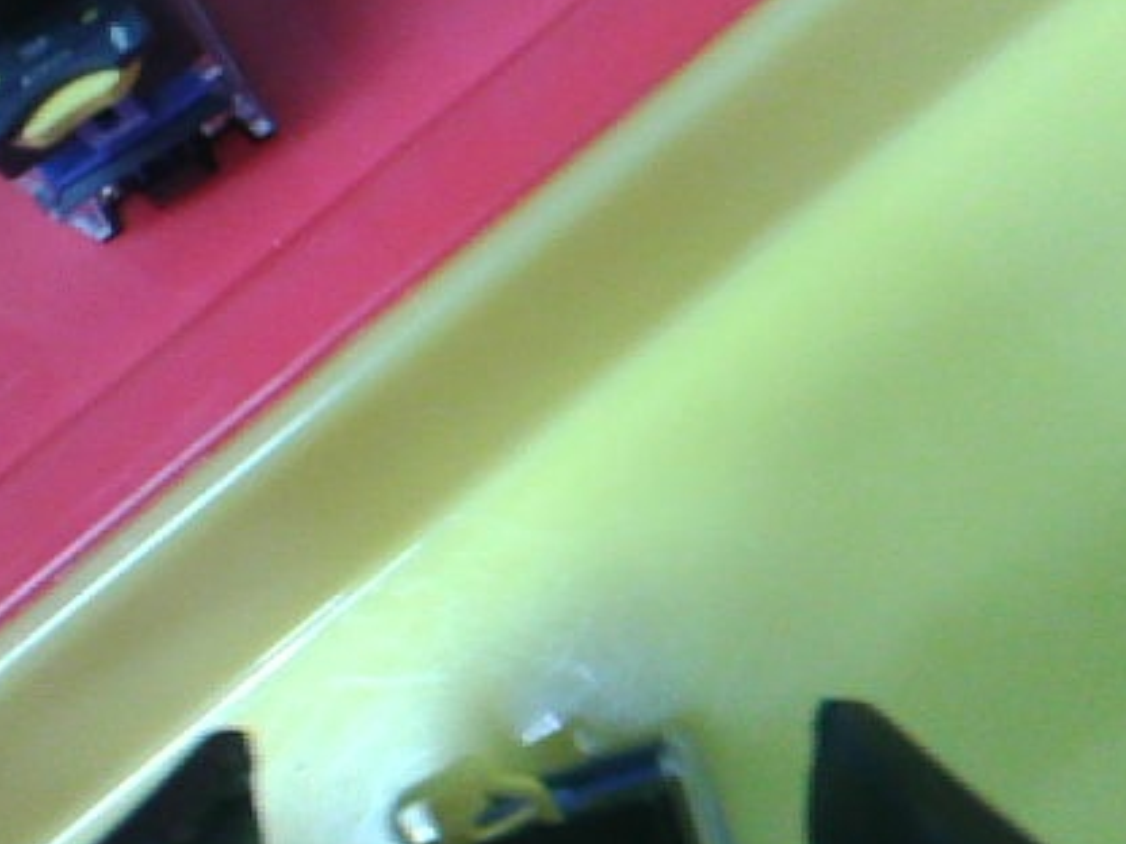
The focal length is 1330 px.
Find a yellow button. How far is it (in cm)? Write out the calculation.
Position in the image: (93, 93)
Opposite edges: (18, 143), (137, 62)
Size in the image = √((137 − 18)² + (143 − 62)²) = 144 px
True size ≈ 1.6 cm
Depth = focal length × true size / size in the image = 1330 × 1.6 / 144 = 14.8 cm
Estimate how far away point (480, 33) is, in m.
0.19
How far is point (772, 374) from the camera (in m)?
0.17
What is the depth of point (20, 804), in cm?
17.2
